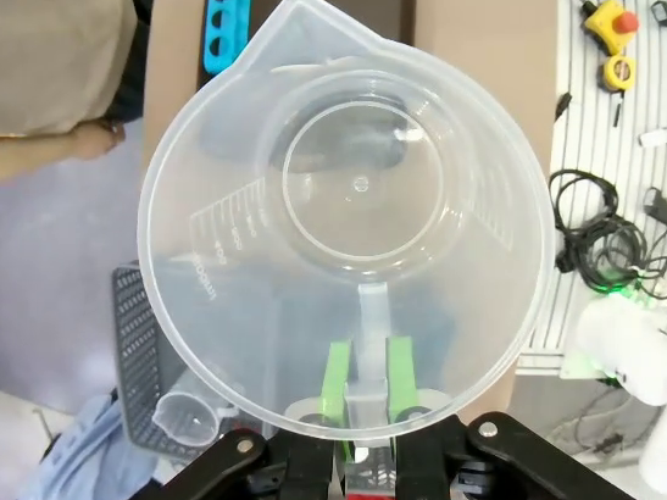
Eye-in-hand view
Q1. What depth does the camera see the spot at (644, 239) at, in mm?
A1. 690 millimetres.

Q2. Depth of the spot at (474, 5) from the viewer, in mm?
A2. 533 millimetres.

Q3. how far away is the spot at (565, 281) from the camera in this shot
I need it in mm.
A3. 752 millimetres.

Q4. Tell me if the spot at (64, 239) is nearer to the camera than 3300 millimetres. (yes/no)
A4. Yes.

Q5. depth from camera for the spot at (85, 353)
I need it in mm.
A5. 1798 millimetres.

Q6. Camera distance of the spot at (271, 4), in mm?
A6. 547 millimetres.

